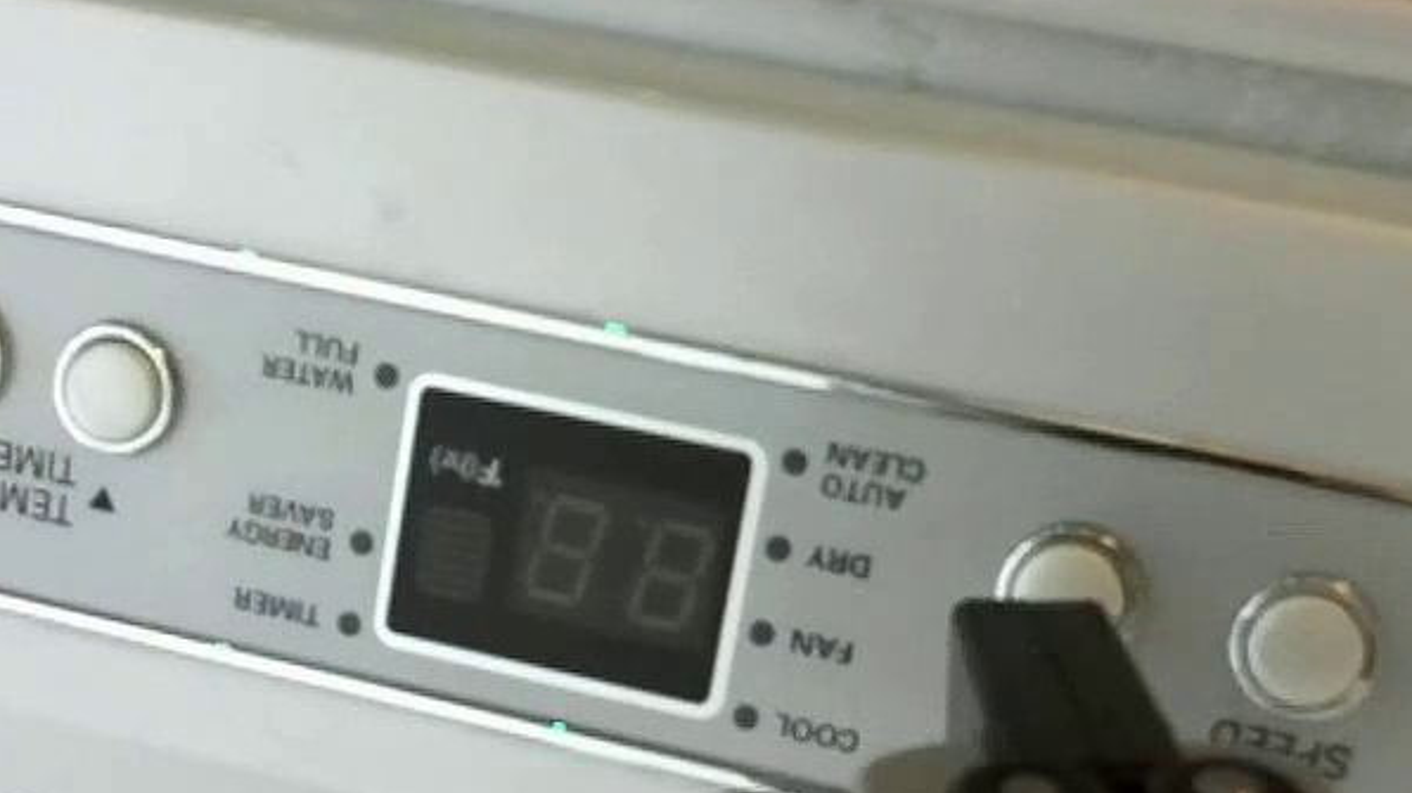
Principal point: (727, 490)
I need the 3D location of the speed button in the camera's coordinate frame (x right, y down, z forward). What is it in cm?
(6.2, 1.7, 18.8)
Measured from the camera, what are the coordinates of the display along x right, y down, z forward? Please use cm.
(-1.8, 0.6, 20.2)
